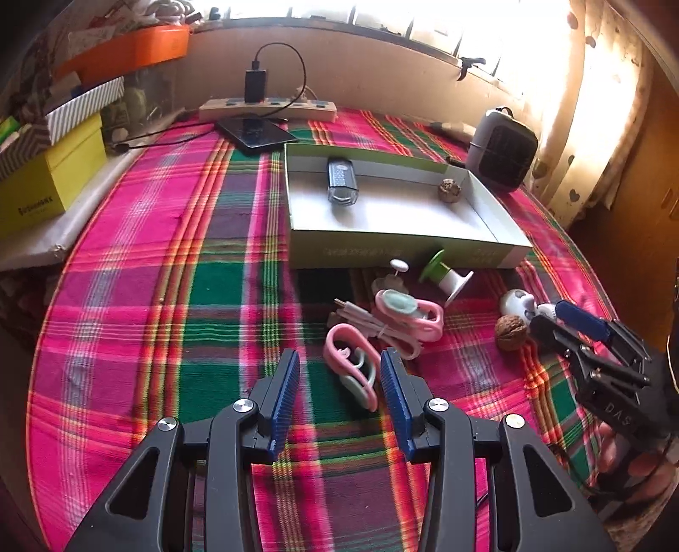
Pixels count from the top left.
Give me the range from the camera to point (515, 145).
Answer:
about 30.1 cm
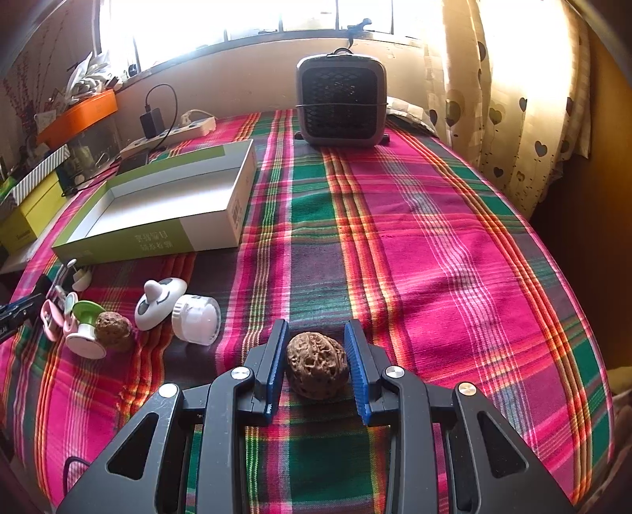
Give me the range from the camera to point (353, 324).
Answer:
about 11.3 cm
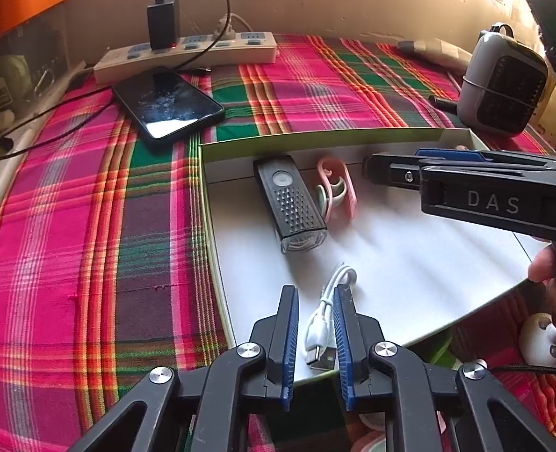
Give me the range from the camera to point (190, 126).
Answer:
about 23.0 cm
